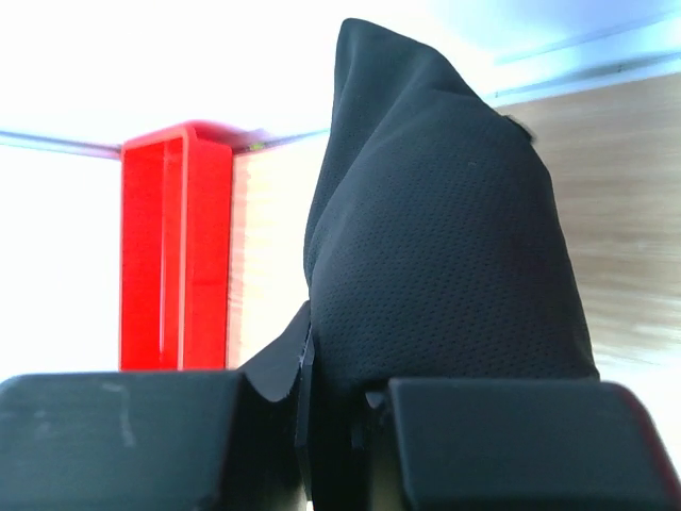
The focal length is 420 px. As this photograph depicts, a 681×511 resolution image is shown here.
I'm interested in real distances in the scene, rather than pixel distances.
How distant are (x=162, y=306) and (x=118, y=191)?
233 mm

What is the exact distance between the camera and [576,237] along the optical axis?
0.28m

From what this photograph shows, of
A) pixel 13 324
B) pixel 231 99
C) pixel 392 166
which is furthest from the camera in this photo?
pixel 13 324

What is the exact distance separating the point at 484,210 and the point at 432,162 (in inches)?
0.86

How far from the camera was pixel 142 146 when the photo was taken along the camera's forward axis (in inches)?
27.60

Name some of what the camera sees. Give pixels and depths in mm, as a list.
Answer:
- red tray (135,256): 775 mm

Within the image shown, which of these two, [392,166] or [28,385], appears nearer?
[28,385]

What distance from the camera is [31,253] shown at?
69.8cm

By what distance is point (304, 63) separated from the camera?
0.35m

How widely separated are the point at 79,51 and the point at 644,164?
44.1 centimetres

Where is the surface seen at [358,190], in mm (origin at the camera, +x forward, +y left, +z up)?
(122, -5, 19)

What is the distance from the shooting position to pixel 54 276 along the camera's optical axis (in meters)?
0.72

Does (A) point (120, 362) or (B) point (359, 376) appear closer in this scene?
(B) point (359, 376)

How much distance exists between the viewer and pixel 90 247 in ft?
2.48

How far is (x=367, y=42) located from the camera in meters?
0.19

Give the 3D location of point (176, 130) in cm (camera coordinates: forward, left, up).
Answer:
(56.5, 22.6, 17.0)

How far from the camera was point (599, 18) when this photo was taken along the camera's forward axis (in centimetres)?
24.1
